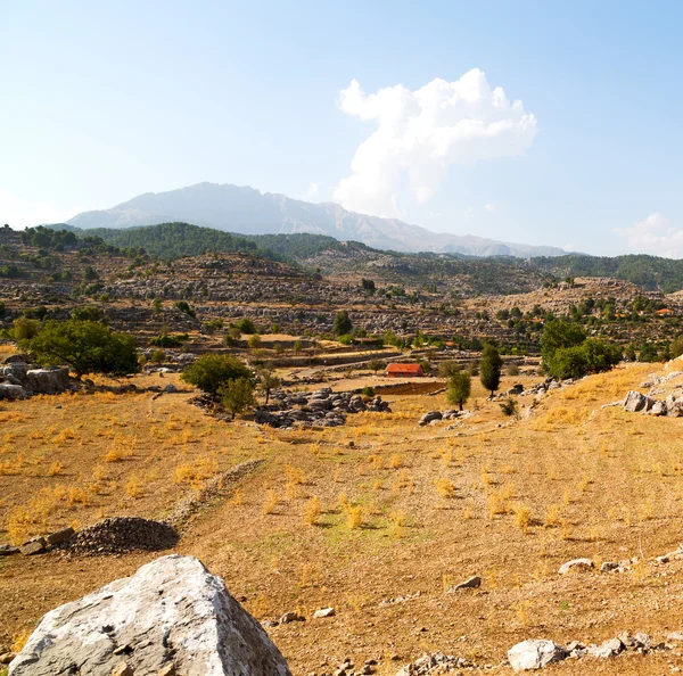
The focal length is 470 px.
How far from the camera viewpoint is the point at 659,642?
7.62 meters

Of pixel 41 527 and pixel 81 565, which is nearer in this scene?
pixel 81 565

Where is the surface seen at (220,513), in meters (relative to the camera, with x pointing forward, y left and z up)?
(19.03, 4.88, -7.08)

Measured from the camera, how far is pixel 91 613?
616 centimetres

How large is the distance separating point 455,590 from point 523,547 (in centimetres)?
362

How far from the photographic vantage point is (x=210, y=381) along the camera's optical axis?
4316 cm

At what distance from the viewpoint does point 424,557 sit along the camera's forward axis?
14.1 metres

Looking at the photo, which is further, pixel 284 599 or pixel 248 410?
pixel 248 410

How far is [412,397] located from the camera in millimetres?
63281

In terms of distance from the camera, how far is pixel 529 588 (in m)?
11.1

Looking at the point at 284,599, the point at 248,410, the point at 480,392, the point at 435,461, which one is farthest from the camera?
the point at 480,392

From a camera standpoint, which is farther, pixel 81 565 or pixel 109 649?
pixel 81 565

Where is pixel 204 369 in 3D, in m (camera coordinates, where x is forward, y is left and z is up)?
(43.12, 12.51, -2.86)

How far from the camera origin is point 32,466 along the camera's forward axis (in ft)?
79.6

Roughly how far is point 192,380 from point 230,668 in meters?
39.9

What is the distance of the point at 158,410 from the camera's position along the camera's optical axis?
38844 millimetres

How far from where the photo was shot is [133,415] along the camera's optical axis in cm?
3669

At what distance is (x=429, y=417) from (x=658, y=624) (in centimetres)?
3664

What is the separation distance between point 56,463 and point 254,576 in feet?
52.6

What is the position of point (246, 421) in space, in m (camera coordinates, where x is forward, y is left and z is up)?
(39.22, 7.89, -6.94)

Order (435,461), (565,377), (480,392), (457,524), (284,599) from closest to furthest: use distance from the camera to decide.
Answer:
(284,599) < (457,524) < (435,461) < (565,377) < (480,392)

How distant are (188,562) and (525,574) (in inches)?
363

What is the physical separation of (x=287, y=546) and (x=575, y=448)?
56.9 ft
